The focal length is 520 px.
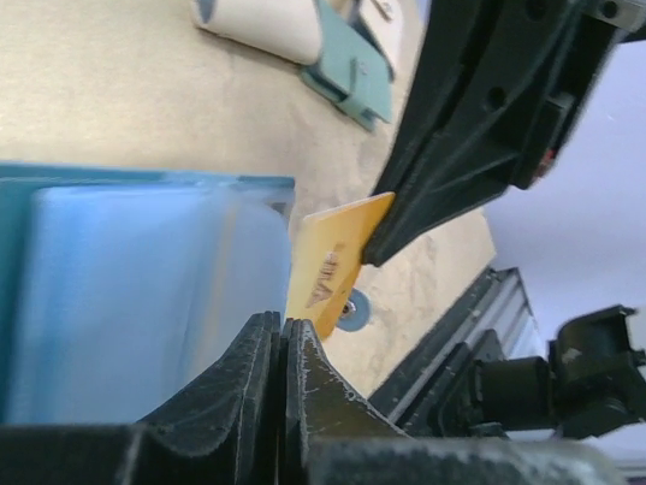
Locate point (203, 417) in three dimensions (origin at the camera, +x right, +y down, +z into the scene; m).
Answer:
(-0.018, 0.026, 0.076)

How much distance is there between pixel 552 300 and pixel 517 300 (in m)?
0.054

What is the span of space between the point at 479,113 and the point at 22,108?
175 millimetres

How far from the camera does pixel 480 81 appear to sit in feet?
0.642

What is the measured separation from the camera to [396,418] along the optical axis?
37.8cm

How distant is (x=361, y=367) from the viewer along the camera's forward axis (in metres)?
0.350

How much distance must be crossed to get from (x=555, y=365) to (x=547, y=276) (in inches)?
12.15

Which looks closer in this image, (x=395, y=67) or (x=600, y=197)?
(x=395, y=67)

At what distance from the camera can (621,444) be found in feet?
2.344

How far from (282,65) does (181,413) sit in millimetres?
319

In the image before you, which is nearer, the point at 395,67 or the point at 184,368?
the point at 184,368

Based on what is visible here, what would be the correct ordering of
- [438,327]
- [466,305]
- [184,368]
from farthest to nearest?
1. [466,305]
2. [438,327]
3. [184,368]

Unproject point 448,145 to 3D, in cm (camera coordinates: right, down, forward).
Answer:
(4.9, -3.8, 20.6)

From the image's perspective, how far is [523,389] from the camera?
1.446 feet

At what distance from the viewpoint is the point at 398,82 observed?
0.542 m

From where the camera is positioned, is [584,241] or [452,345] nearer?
[452,345]

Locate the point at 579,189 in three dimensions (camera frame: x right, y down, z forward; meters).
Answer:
(0.327, -0.068, 0.669)

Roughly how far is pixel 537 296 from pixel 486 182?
54.8cm

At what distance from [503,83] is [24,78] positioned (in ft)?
0.601

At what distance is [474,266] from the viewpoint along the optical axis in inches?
23.78

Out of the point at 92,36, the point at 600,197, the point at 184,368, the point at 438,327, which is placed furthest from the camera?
the point at 600,197

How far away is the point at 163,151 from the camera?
24.8cm

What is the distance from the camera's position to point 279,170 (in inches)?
12.84
